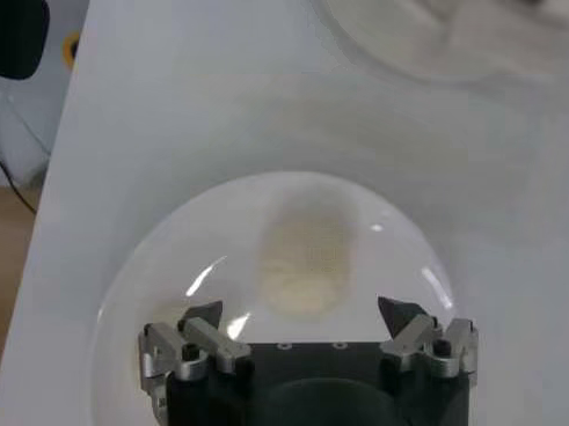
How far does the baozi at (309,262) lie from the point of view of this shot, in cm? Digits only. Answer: 33.6
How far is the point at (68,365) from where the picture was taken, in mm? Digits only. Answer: 296
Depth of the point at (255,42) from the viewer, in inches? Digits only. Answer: 13.0
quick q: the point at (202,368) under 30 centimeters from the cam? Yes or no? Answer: yes
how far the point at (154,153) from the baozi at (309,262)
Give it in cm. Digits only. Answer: 15.8
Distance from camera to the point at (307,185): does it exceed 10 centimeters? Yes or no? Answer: yes
